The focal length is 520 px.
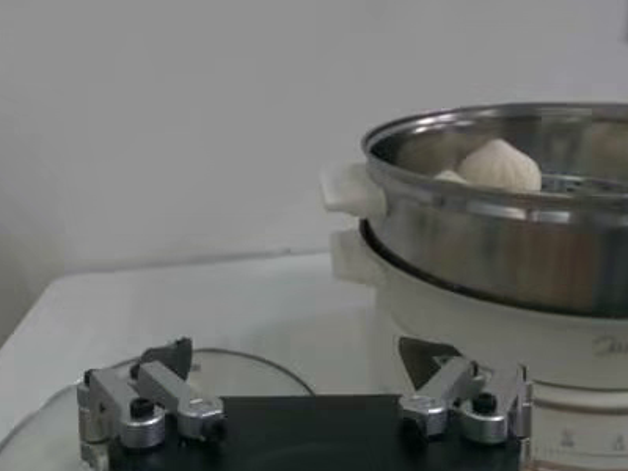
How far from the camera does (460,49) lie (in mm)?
678

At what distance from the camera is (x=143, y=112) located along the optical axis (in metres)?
0.663

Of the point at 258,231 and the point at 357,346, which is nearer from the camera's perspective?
the point at 357,346

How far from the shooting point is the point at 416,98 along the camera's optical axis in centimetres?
69.6

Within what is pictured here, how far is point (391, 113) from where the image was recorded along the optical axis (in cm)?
69.9

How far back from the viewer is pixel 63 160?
675 millimetres

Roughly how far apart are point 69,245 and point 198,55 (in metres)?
0.329

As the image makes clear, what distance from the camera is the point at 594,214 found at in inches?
11.42

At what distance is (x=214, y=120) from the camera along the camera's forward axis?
0.677 metres

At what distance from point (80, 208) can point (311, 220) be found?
327 millimetres

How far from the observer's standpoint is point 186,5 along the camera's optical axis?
24.44 inches

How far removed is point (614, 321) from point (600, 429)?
80 millimetres

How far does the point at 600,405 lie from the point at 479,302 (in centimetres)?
9.7

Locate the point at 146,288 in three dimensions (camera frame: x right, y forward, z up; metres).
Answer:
(-0.227, 0.681, -0.071)

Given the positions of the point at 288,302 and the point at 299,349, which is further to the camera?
the point at 288,302

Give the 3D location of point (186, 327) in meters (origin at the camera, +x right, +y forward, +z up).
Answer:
(-0.150, 0.591, -0.106)

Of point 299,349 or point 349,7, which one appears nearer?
point 299,349

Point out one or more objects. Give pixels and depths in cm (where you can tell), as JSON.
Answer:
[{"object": "steamer", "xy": [564, 247], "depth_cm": 30.0}, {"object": "glass lid", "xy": [234, 372]}]
